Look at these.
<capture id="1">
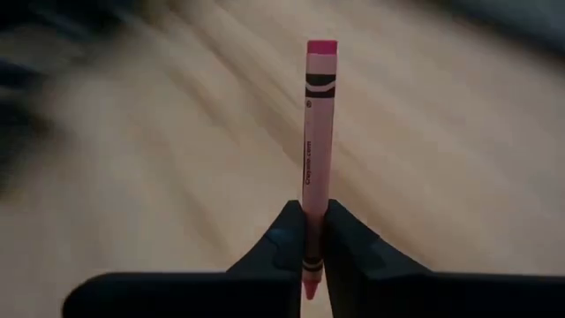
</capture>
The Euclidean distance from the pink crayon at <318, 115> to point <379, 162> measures 24.1 cm.
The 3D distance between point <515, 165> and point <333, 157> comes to 17.2 cm.
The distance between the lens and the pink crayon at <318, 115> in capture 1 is 8.2 cm.
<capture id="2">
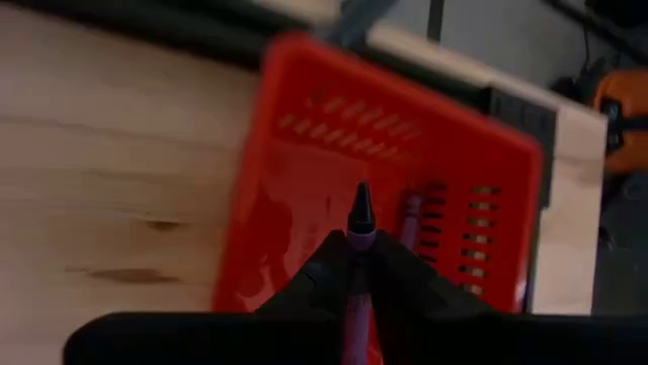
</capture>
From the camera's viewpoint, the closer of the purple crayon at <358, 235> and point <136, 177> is the purple crayon at <358, 235>.
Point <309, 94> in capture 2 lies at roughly 10.2 cm from the camera.
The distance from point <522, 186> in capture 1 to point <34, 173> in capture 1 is 61.8 cm.
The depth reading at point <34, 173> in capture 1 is 42.9 cm.
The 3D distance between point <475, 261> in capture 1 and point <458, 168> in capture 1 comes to 8.9 cm.
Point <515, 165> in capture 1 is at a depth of 26.9 cm.
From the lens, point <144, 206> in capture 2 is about 11.8 cm away.
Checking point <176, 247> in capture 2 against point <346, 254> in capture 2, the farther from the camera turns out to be point <176, 247> in capture 2.
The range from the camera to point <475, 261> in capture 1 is 23.8 cm.
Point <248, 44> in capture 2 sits 12.6 cm from the camera.
